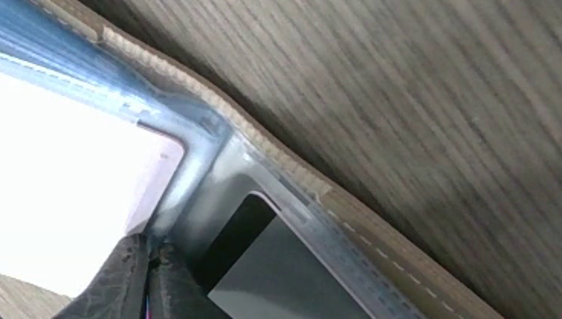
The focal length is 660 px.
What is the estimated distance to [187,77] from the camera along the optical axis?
0.105 meters

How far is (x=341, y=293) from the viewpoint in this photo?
0.359ft

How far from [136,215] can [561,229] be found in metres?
0.075

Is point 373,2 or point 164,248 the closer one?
point 373,2

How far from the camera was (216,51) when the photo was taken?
10.2 cm

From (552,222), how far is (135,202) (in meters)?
0.072

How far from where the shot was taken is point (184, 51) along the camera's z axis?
10.6cm

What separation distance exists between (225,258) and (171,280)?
13 millimetres

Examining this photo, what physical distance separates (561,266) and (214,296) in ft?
0.208

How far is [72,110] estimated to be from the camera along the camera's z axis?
0.356ft

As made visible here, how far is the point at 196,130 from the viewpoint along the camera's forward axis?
107 millimetres

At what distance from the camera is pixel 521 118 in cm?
8.3

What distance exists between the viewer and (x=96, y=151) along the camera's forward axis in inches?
4.56

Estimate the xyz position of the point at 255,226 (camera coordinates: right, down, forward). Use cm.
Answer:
(-0.5, 1.1, 11.4)

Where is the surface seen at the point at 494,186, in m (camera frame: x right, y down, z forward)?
(0.027, 0.004, 0.091)

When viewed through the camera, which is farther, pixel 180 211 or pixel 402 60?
pixel 180 211

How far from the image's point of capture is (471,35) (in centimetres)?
7.9

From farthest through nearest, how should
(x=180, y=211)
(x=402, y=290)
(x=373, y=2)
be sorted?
(x=180, y=211) → (x=402, y=290) → (x=373, y=2)

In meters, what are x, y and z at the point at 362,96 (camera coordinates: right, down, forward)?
(0.011, -0.008, 0.093)

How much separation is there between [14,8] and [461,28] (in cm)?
6.9

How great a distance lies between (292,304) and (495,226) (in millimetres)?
39

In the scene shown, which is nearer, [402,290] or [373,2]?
[373,2]

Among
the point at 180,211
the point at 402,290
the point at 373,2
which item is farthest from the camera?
the point at 180,211
